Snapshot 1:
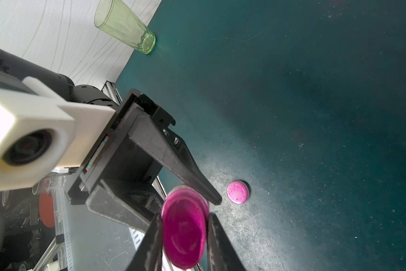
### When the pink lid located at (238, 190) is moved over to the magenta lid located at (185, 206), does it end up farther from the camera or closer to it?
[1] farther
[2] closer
2

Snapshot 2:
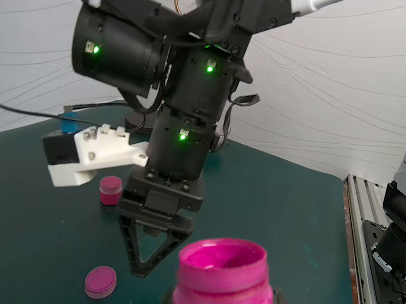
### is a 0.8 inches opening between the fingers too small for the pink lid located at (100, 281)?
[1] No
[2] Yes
2

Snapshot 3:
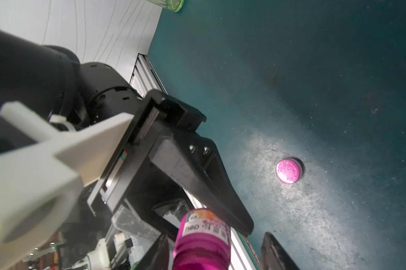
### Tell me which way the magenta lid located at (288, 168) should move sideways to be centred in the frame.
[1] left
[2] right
1

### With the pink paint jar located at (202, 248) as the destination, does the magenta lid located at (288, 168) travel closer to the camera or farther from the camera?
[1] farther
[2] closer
2

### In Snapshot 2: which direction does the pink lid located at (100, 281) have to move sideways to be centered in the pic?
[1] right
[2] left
1

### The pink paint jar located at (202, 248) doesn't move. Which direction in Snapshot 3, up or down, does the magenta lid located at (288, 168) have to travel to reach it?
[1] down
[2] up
1

